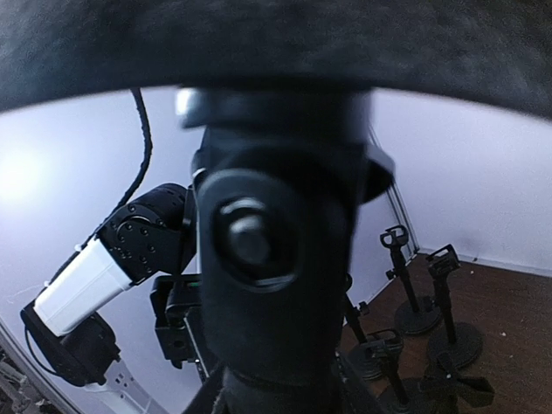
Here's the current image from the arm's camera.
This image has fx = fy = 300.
Input: In this picture, how far from the camera is the spot at (50, 322), in millimeters?
Output: 256mm
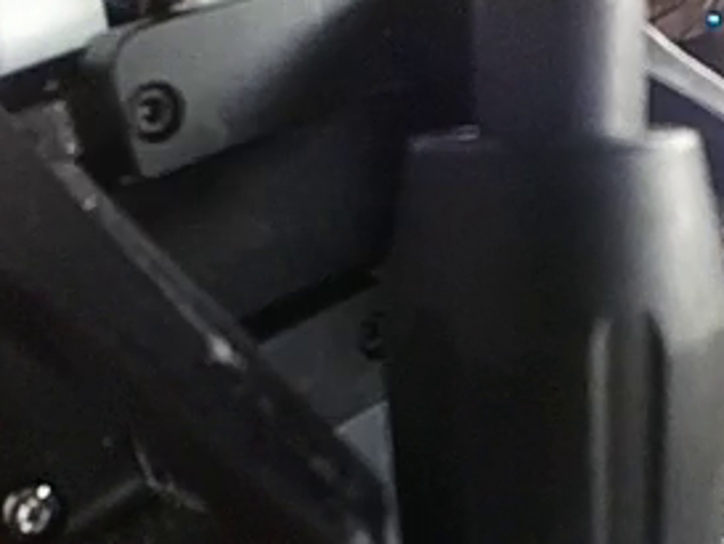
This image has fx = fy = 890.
Input: In this picture, how far from the camera is the spot at (136, 505), in millimeters?
Output: 103mm
